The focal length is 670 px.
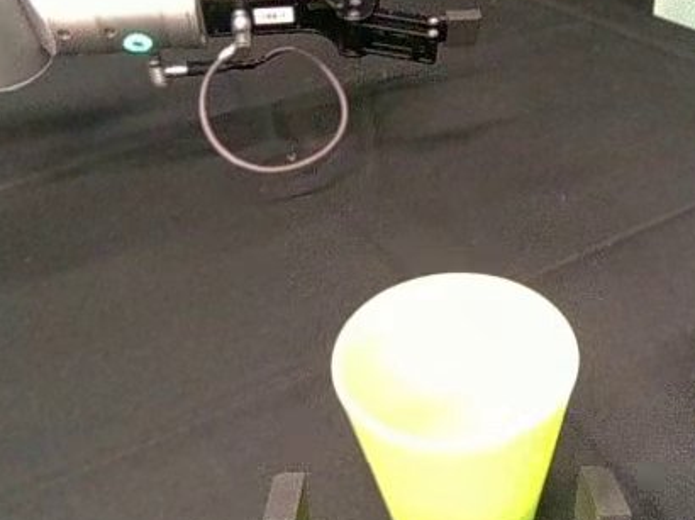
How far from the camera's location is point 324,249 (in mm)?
358

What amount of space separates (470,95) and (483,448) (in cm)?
38.2

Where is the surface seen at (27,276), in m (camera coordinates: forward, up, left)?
(0.373, -0.009, 0.172)

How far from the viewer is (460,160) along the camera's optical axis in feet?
1.358

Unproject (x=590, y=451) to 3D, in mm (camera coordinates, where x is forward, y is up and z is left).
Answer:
(234, -70, -88)

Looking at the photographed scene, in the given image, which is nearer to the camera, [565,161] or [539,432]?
[539,432]

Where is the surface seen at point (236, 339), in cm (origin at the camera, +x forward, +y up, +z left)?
(31.0, -3.7, 5.1)

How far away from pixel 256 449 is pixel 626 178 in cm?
25.7

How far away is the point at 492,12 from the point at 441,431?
517 millimetres

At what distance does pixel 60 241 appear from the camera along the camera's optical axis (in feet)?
1.305

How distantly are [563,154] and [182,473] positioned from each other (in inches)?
11.24

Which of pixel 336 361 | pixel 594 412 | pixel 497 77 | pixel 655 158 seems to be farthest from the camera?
pixel 497 77

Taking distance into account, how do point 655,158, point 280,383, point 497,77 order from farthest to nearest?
point 497,77 > point 655,158 > point 280,383

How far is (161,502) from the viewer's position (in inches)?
9.64

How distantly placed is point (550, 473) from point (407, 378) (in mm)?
74

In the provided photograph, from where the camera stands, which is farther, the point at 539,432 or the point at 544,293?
the point at 544,293

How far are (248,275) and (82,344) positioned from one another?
8.5cm

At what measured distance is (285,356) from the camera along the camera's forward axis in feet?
0.975

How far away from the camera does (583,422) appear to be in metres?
0.245

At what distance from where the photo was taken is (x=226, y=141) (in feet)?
1.552

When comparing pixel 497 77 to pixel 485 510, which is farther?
pixel 497 77

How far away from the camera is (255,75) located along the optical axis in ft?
1.842

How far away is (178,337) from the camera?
0.317 m
